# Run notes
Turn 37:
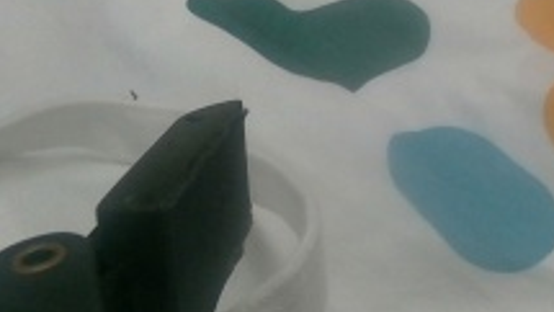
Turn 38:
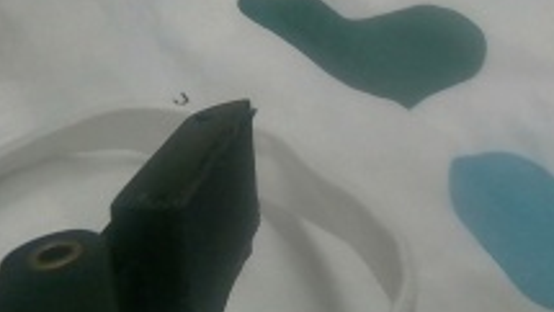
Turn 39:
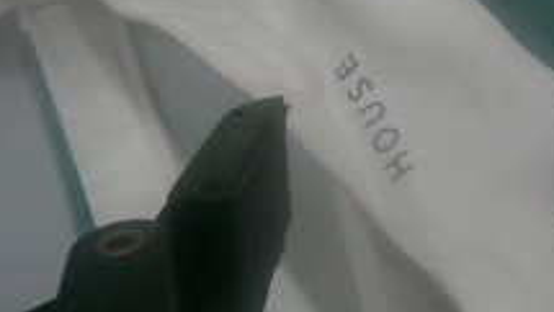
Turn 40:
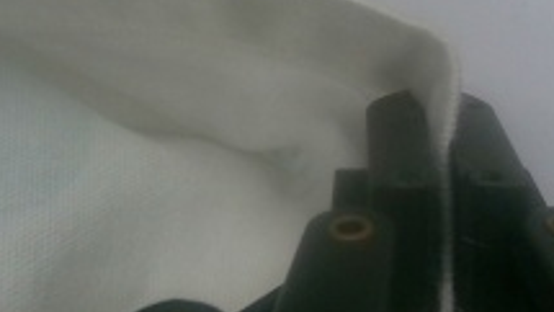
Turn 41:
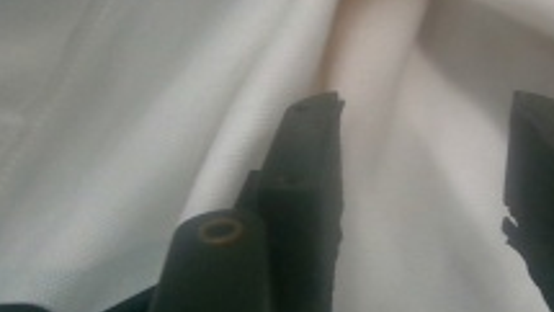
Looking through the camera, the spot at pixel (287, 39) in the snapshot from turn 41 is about 116 mm away.
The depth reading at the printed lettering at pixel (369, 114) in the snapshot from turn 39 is 168 mm.
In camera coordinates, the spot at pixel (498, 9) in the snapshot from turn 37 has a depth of 260 mm.
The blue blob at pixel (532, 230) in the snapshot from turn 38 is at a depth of 190 mm.
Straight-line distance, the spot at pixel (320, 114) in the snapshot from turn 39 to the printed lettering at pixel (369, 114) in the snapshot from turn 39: 15 mm.
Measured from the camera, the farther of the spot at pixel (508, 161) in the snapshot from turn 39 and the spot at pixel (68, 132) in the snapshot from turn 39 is the spot at pixel (68, 132) in the snapshot from turn 39.
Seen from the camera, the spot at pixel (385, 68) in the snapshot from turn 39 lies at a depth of 171 mm.
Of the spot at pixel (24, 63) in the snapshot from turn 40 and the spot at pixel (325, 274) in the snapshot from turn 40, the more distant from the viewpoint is the spot at pixel (24, 63) in the snapshot from turn 40.
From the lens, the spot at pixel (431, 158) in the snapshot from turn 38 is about 200 mm away.
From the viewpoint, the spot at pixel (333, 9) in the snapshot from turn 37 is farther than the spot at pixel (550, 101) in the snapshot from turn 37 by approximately 54 mm.
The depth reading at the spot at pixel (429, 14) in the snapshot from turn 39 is 172 mm.
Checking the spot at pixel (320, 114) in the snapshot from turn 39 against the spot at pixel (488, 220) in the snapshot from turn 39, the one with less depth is the spot at pixel (488, 220) in the snapshot from turn 39.
